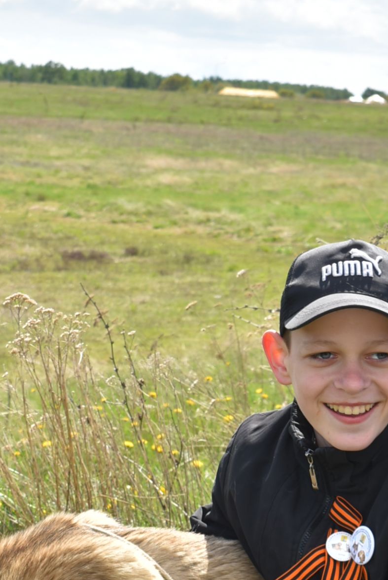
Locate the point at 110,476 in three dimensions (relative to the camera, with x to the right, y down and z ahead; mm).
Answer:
(-411, 917, 5324)

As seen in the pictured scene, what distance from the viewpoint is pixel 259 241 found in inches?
937

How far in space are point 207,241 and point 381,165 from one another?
108 feet

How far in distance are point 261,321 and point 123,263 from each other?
9457mm

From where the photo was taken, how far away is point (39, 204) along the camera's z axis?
28535 mm

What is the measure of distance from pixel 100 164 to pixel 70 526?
136ft

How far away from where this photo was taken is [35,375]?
5652 mm

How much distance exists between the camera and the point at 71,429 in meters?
5.34

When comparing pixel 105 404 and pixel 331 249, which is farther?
pixel 105 404

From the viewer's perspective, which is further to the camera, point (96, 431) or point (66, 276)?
point (66, 276)

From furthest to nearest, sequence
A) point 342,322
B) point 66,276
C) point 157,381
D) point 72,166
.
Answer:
point 72,166, point 66,276, point 157,381, point 342,322

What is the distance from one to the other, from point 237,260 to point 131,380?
510 inches

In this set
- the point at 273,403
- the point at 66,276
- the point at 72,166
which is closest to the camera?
the point at 273,403

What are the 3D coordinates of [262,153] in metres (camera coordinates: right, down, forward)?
(3.61, -7.22, 58.60)

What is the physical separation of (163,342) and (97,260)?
24.5 feet

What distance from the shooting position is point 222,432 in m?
6.42

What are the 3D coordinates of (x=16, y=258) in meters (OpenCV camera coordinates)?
(-3.17, -0.54, 19.68)

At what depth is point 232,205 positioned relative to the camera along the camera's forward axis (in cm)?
3108

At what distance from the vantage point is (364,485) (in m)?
3.05

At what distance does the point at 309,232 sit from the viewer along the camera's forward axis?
81.9 feet

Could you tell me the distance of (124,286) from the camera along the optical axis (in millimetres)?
17231

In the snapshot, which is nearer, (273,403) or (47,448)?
(47,448)

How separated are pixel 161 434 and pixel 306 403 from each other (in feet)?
8.81
